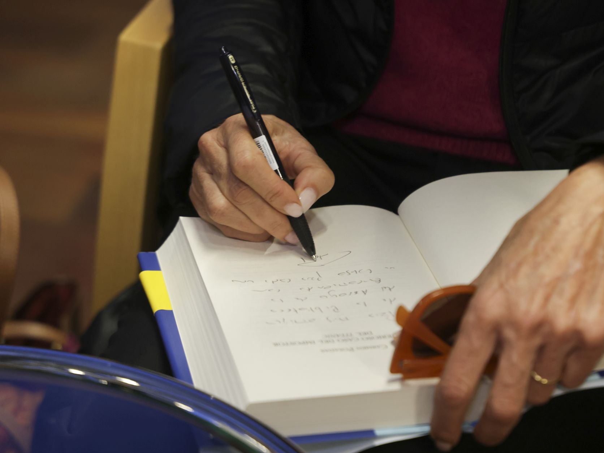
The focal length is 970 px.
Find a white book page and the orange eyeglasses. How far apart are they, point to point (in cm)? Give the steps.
White book page: pixel (314, 302), depth ≈ 56.7 cm
Orange eyeglasses: pixel (444, 324), depth ≈ 52.0 cm
Gap across the image ≈ 7.2 cm
Depth gap = 56.7 − 52.0 = 4.7 cm
Distance = √(gap across the image² + depth gap²) = √(7.2² + 4.7²) = 8.6 cm
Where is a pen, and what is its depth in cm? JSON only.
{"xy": [263, 138], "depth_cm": 62.1}
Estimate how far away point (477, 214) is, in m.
0.63
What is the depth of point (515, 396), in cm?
50.5
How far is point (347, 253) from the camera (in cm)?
61.6
